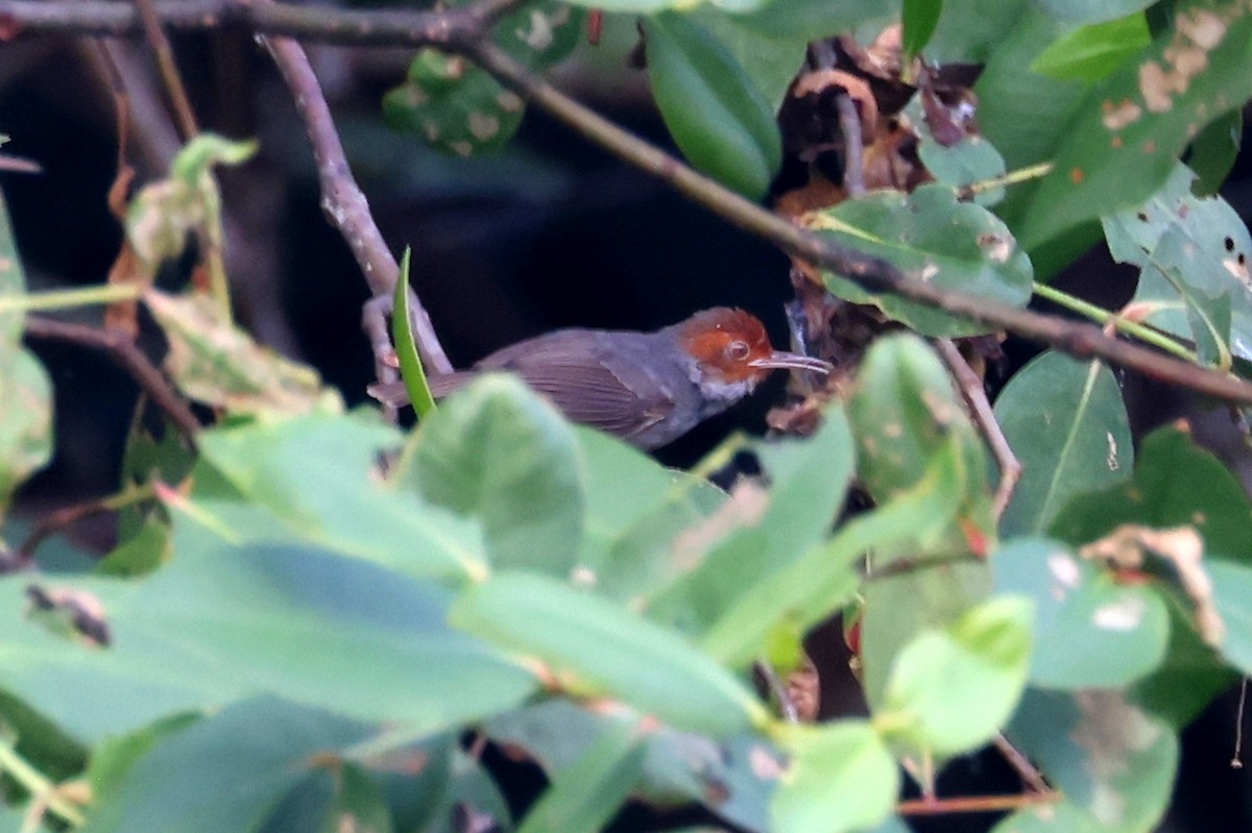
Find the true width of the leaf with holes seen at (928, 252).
roughly 0.030 metres
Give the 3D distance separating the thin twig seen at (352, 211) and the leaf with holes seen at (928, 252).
Around 0.175 metres.
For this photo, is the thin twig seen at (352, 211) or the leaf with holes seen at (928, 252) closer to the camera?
Looks like the leaf with holes.
